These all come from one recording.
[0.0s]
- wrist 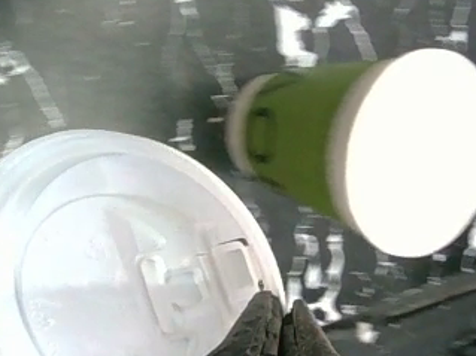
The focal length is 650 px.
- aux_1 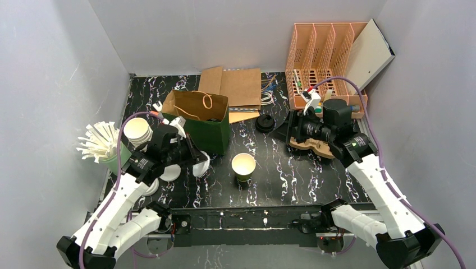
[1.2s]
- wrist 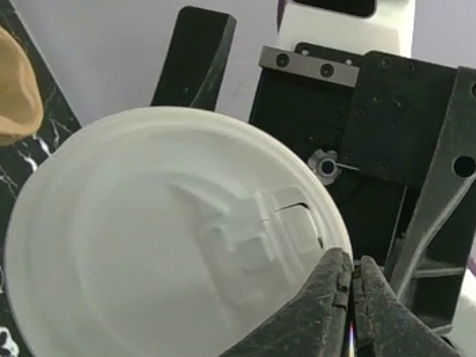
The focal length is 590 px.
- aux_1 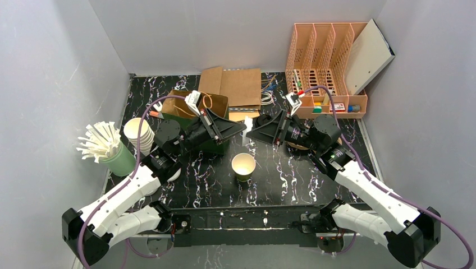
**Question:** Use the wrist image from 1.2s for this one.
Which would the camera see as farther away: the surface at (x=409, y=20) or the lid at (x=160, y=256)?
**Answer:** That's the surface at (x=409, y=20).

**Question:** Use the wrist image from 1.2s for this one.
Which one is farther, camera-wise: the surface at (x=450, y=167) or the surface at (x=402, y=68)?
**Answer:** Probably the surface at (x=402, y=68).

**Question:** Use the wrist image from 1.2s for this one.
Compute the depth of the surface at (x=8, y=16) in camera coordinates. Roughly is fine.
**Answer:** Depth: 71 cm.

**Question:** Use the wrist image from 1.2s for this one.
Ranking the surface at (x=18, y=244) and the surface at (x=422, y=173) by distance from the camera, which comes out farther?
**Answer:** It would be the surface at (x=422, y=173).

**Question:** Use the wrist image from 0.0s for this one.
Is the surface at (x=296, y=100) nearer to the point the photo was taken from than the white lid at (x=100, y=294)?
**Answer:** Nope

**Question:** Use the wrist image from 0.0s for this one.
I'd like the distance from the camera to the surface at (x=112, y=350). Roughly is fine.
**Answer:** 15 cm, roughly.

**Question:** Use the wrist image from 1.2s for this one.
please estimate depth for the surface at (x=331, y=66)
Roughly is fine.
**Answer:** About 25 cm from the camera.

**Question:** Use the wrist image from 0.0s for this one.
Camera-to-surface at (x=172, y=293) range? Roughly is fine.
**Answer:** Around 15 cm.

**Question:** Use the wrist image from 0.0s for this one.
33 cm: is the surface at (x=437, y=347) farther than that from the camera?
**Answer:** Yep

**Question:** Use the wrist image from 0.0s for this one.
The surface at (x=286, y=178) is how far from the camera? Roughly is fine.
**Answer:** The depth is 30 cm.

